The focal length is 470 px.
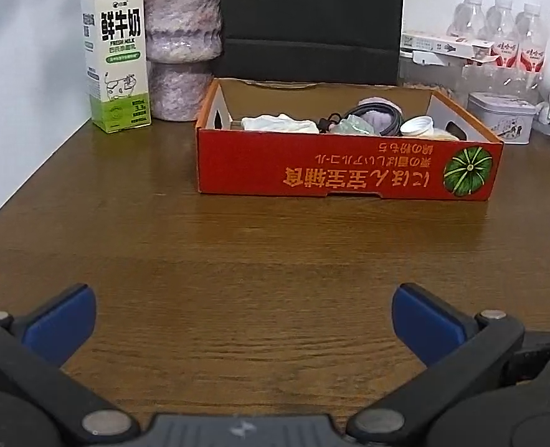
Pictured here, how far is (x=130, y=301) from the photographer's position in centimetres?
32.6

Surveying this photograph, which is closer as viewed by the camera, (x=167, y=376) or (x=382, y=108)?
(x=167, y=376)

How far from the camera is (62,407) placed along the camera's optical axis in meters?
0.063

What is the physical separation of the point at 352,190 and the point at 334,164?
3.6 cm

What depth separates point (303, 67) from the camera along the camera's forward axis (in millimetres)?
637

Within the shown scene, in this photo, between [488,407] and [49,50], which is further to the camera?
[49,50]

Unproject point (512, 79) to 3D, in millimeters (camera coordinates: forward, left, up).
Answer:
(706, -418, 237)

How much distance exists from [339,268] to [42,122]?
0.678 meters

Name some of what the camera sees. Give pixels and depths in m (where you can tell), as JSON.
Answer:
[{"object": "shallow red cardboard box", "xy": [346, 177], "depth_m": 0.468}, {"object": "brown wooden table", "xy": [246, 244], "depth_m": 0.400}, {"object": "white round lid", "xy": [415, 126]}, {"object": "milk carton", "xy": [116, 50], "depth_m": 0.574}, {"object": "white crumpled cloth", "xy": [280, 124]}, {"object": "dark coiled cable", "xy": [361, 111]}]

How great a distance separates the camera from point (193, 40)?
607 mm

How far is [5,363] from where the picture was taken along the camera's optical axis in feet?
0.239

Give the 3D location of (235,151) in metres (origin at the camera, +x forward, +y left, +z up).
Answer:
(0.448, 0.038, 0.070)

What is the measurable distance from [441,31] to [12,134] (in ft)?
2.715

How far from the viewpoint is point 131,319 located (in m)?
0.308

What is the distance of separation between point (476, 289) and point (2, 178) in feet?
2.918

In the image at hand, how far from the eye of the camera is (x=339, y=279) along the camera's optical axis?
364mm

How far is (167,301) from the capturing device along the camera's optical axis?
1.078 feet
